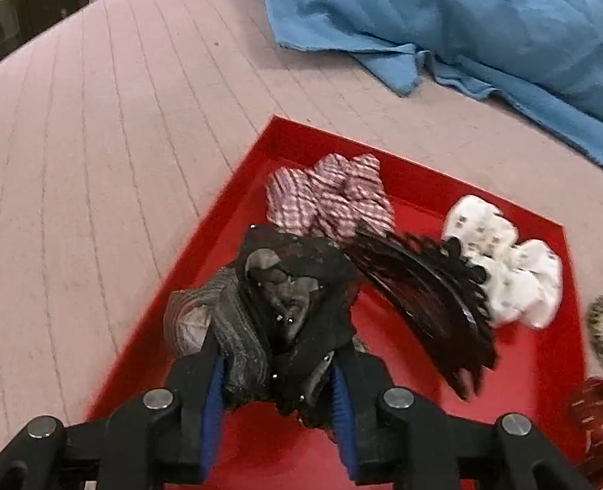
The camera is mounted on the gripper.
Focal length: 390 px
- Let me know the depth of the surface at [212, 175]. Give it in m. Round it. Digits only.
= 0.27
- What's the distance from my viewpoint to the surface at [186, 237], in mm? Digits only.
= 231
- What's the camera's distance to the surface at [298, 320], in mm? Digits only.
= 101
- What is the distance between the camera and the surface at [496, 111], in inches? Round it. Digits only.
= 17
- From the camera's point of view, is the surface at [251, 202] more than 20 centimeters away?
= Yes.
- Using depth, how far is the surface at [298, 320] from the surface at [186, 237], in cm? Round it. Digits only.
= 15
